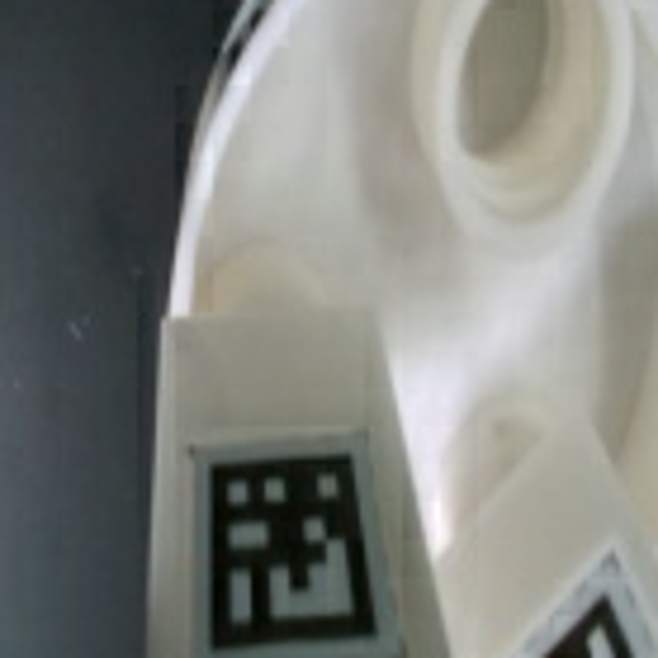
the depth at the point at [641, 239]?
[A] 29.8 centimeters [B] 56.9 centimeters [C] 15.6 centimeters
[C]
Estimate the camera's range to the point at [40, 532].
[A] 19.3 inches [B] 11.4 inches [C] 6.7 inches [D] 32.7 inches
[C]
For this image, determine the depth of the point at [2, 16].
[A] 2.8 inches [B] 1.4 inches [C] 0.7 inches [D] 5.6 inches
[D]
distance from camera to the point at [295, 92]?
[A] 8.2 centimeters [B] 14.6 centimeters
[B]
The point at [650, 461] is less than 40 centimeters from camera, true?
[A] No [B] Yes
[B]
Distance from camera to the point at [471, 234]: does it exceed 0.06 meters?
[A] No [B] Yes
[B]
